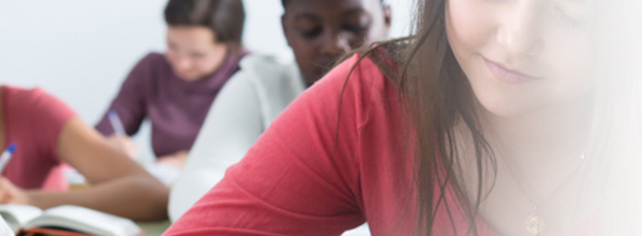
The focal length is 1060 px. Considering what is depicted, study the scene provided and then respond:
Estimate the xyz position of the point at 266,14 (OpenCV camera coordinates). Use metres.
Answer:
(-0.23, -0.44, 4.47)

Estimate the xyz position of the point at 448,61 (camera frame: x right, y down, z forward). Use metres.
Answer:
(0.12, -0.05, 1.07)

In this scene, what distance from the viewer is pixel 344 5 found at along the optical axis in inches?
89.7

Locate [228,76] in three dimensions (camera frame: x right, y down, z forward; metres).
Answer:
(-0.36, -0.16, 4.17)

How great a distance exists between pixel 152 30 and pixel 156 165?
1113 millimetres

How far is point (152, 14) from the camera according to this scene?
175 inches

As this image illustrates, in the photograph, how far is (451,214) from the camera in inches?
42.9

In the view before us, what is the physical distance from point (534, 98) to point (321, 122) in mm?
213

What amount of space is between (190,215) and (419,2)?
31 cm

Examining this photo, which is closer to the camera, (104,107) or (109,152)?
(109,152)

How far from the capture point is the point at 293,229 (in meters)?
1.06

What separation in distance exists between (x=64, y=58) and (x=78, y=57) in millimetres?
60

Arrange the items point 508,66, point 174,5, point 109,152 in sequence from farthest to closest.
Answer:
point 174,5 > point 109,152 > point 508,66

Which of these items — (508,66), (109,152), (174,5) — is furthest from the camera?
(174,5)

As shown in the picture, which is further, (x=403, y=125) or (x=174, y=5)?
(x=174, y=5)

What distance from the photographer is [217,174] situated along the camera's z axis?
203 cm

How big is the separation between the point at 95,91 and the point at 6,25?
1.57ft

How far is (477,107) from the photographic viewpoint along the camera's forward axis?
43.3 inches

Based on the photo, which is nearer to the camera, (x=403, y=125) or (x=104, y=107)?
(x=403, y=125)

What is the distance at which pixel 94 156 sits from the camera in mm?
2289

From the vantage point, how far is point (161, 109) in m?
4.30

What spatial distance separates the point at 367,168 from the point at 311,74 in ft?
4.01

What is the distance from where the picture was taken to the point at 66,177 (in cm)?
257
